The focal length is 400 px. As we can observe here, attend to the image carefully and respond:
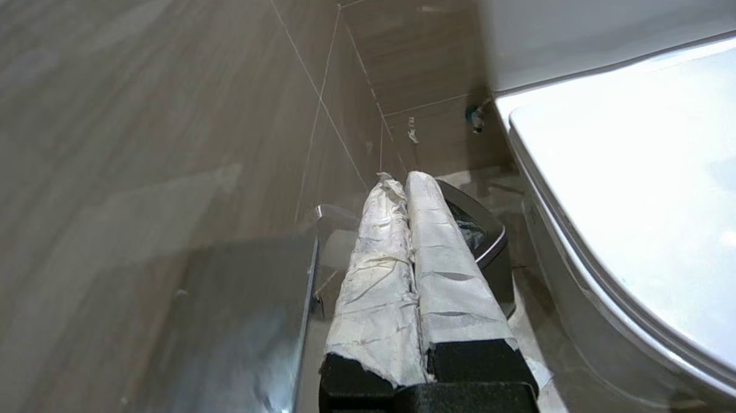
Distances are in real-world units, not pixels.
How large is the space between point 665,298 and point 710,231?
4.03 inches

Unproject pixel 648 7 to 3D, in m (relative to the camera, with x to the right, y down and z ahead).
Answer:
(0.438, -0.311, 0.620)

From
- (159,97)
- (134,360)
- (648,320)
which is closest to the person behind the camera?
(134,360)

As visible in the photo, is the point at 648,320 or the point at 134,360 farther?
the point at 648,320

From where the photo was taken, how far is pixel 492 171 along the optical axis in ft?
4.024

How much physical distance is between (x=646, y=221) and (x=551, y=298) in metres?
0.480

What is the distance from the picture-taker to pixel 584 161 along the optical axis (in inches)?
21.92

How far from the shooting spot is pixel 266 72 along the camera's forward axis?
0.479 meters

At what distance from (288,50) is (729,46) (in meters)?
0.707

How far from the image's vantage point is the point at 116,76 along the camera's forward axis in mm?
267

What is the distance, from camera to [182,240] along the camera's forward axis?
0.299 metres

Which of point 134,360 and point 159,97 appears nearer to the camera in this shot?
point 134,360

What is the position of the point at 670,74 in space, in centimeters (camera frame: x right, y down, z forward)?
(46.2, -20.1, 60.6)

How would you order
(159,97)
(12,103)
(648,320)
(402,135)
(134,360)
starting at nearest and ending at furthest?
(12,103) → (134,360) → (159,97) → (648,320) → (402,135)

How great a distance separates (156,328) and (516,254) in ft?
2.986

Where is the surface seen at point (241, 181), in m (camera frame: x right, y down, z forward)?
(-0.123, -0.025, 0.387)

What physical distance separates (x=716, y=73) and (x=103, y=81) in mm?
761

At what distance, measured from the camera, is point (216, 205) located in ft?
1.134

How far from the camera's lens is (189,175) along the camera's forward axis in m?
0.319

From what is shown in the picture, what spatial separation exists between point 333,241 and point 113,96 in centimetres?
36.7

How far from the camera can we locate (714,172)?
1.587 feet

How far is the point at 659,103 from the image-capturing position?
57.7 centimetres
